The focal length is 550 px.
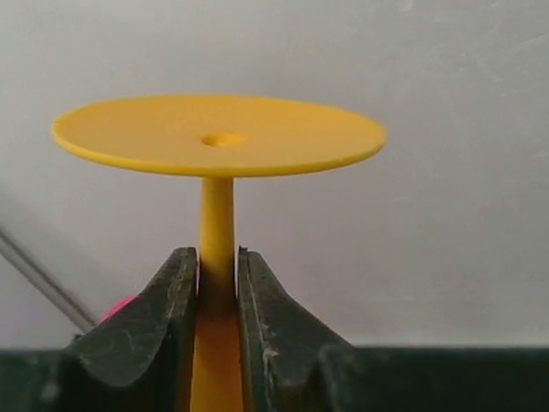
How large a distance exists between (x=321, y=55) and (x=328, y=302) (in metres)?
0.319

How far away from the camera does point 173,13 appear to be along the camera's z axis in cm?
44.6

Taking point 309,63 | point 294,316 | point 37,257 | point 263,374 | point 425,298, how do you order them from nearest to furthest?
point 263,374, point 294,316, point 309,63, point 425,298, point 37,257

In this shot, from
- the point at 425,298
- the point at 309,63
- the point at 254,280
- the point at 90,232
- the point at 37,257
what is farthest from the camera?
the point at 37,257

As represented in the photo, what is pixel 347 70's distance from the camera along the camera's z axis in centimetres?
42.0

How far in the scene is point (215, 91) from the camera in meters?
0.489

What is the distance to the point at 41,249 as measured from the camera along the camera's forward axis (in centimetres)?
87.5

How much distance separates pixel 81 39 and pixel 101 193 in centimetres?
22.8

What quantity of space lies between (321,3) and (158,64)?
174 mm

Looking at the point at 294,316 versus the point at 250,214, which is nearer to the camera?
the point at 294,316

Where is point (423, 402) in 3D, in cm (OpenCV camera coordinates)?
(0.9, 1.2, 3.4)

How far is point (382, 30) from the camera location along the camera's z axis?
38.7cm

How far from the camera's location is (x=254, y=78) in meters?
0.461

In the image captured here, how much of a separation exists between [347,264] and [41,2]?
15.70 inches

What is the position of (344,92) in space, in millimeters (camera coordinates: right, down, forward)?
(54, -89, 435)

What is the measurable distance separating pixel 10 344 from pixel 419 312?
672mm

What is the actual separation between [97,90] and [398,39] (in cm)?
31.5

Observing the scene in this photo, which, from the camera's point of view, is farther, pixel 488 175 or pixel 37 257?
pixel 37 257

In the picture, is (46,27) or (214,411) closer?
(214,411)

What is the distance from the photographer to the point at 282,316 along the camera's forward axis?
0.318 feet

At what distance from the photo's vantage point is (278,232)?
0.592 m

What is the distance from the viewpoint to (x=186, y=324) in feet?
0.336

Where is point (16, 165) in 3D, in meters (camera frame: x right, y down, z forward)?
(-0.355, -0.056, 0.723)
